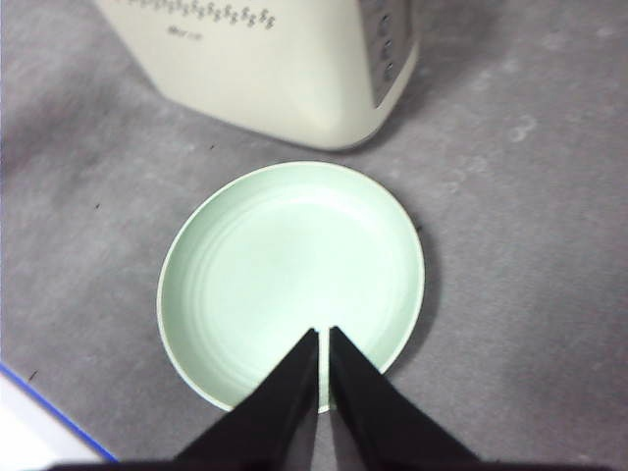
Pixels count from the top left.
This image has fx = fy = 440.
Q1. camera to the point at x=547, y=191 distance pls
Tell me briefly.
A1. Close to 34.3 cm.

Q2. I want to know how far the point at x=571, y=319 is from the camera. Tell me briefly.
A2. About 29.7 cm.

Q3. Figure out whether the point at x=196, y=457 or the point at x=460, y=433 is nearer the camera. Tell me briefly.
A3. That would be the point at x=196, y=457.

